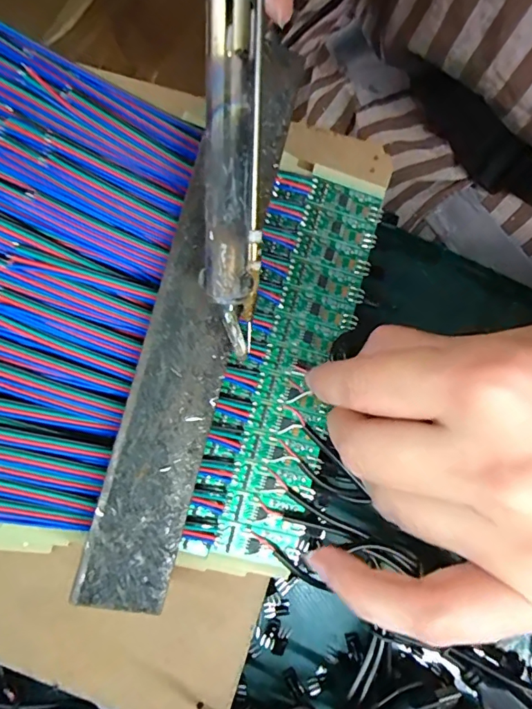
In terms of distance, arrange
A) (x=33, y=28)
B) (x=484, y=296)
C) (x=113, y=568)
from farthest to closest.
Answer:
(x=33, y=28) > (x=484, y=296) > (x=113, y=568)

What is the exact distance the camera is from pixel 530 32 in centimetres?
16.2

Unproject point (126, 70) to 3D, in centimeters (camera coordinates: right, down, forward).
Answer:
(-17.6, -35.7, 58.0)

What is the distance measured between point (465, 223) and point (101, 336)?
8.25 inches

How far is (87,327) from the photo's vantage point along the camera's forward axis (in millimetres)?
166

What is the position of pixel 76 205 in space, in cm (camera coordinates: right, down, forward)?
(-6.8, -5.3, 16.5)

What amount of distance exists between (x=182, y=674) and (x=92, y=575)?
0.065 metres

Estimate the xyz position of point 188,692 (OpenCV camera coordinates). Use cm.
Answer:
(-3.0, 13.0, 17.7)

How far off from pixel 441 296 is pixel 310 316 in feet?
0.263

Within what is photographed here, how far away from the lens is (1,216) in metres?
0.152

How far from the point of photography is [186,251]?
0.541ft

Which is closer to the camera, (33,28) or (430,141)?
(430,141)

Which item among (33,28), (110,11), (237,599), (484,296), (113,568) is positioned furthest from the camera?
(33,28)

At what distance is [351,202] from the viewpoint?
198 mm

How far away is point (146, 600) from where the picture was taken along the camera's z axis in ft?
0.505

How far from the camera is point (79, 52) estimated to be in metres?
0.506

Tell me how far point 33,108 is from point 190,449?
0.419ft

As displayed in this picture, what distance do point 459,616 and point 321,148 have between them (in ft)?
0.602

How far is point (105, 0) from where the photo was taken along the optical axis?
0.480 meters

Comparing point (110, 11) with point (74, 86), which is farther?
point (110, 11)

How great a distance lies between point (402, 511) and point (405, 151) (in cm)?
21.1

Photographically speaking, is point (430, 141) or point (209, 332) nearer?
point (209, 332)

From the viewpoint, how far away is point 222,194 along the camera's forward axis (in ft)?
0.430
